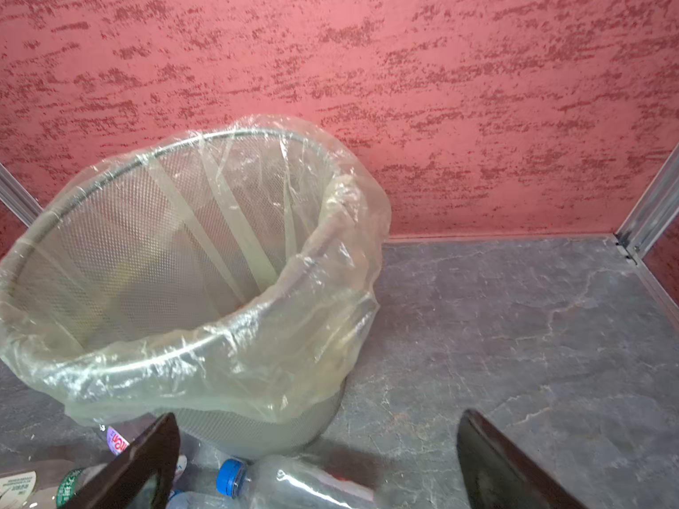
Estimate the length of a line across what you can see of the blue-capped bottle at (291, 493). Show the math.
True span ~ 15.9 cm
Opposite edges: (222, 493), (375, 493)
Apparent span = 375 - 222 = 153 px
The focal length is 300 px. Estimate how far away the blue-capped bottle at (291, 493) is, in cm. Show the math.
Depth = focal length * true span / apparent span = 300 * 15.9 / 153 = 31.2 cm
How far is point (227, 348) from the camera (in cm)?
15.3
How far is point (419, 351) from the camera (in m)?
0.422
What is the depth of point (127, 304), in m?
0.330
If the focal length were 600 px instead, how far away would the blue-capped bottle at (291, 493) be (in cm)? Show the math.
Depth = focal length * true span / apparent span = 600 * 15.9 / 153 = 62.4 cm
